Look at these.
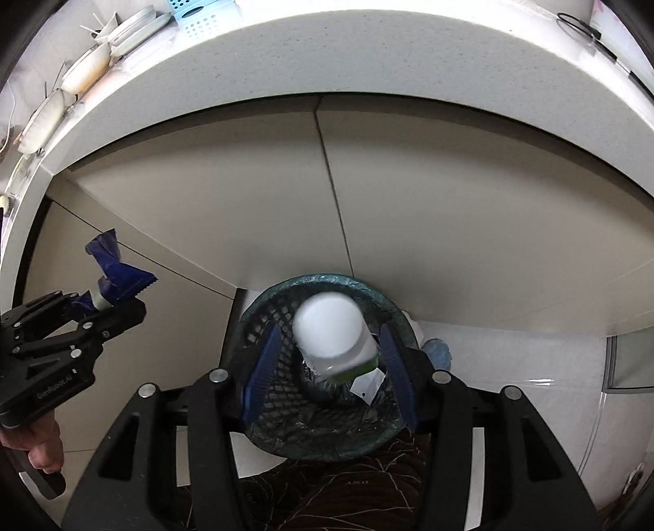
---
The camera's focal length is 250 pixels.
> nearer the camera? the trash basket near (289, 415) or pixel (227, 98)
pixel (227, 98)
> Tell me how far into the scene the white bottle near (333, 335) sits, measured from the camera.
about 9.7 centimeters
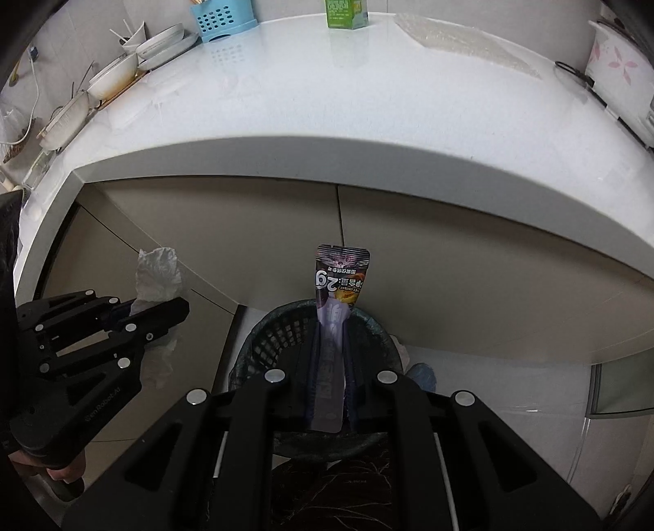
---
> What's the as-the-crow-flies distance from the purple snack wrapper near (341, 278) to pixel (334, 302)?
about 1.2 centimeters
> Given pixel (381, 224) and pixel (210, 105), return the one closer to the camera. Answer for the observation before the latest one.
pixel (210, 105)
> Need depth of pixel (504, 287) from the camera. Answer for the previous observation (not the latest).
about 29.9 centimeters
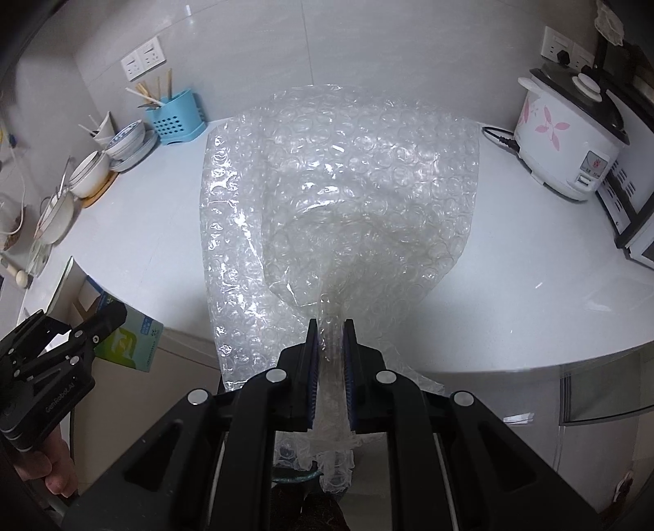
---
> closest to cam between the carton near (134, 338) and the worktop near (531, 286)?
the carton
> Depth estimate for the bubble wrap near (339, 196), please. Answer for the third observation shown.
about 14.4 centimeters
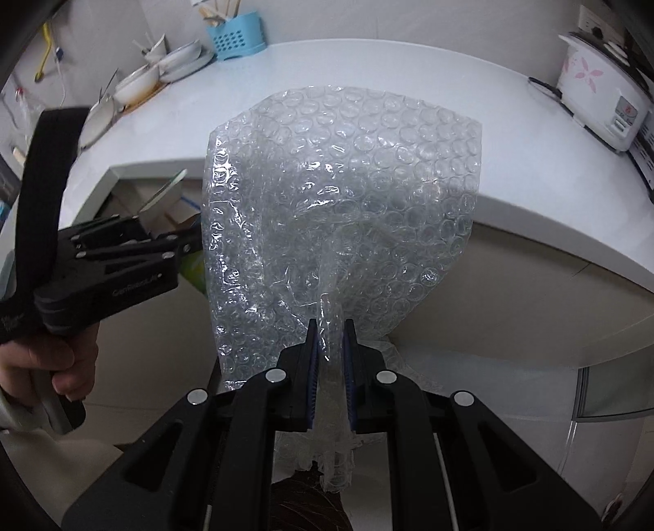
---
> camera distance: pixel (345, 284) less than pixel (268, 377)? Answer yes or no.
no
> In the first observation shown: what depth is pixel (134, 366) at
about 41.0 centimeters
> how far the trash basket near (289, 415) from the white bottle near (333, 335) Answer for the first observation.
about 36.4 centimeters
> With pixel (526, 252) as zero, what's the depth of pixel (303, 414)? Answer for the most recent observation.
about -19.0 centimeters
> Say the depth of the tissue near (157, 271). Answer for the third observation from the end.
about 12.3 centimeters
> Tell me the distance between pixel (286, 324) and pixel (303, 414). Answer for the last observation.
about 7.3 centimeters
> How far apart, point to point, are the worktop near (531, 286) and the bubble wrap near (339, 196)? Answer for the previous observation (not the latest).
about 30.1 centimeters
